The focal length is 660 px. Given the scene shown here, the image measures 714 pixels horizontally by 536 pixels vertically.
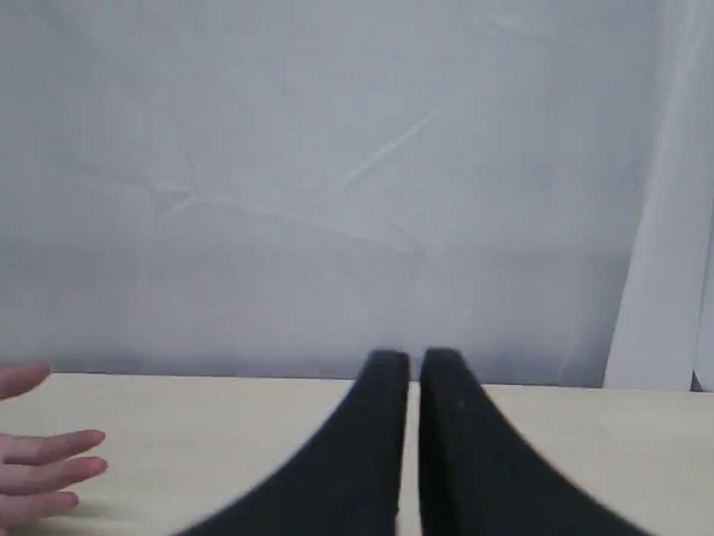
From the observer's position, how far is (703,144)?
23.31 inches

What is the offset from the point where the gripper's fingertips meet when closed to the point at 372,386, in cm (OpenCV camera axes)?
(-0.8, -0.6, -2.1)

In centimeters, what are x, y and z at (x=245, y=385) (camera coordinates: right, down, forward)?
(-11.2, 11.8, 68.6)

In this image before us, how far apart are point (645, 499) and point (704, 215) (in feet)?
0.914

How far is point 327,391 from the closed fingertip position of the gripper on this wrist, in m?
0.566

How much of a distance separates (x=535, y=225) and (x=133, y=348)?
0.428 m

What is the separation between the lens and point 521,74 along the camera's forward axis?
59.7 cm

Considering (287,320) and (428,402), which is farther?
(287,320)

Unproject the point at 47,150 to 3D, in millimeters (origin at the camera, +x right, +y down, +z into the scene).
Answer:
(-285, -109, 638)

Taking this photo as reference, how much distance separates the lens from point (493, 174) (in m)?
0.631

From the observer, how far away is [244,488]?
51.5 cm

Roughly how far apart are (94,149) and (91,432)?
27.7cm

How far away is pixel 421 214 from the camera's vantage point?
2.122ft

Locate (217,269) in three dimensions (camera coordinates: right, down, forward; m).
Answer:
(-0.138, 0.001, 0.674)

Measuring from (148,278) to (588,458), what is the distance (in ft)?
1.469

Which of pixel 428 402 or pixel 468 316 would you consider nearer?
pixel 428 402

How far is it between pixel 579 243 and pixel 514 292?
0.081 meters

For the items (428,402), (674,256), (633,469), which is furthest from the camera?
(674,256)

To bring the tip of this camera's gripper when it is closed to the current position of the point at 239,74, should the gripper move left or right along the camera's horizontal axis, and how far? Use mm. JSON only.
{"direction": "left", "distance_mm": 116}

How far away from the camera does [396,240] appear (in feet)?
2.156

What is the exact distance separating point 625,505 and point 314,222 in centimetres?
36.6

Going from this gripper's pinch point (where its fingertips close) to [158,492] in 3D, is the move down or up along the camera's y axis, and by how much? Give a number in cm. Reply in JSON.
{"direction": "down", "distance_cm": 14.2}

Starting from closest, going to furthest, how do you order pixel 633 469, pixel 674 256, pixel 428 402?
pixel 428 402, pixel 633 469, pixel 674 256

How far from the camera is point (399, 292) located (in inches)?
26.64

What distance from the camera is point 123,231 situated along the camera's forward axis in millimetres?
664

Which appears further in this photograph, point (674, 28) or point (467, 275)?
point (467, 275)

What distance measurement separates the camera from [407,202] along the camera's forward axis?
0.643 metres
